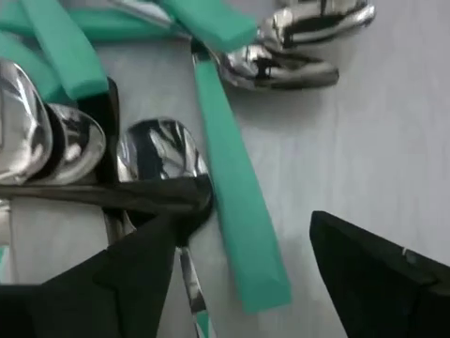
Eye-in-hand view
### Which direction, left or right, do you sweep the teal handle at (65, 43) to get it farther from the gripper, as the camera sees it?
left

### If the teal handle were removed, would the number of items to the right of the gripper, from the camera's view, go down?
no

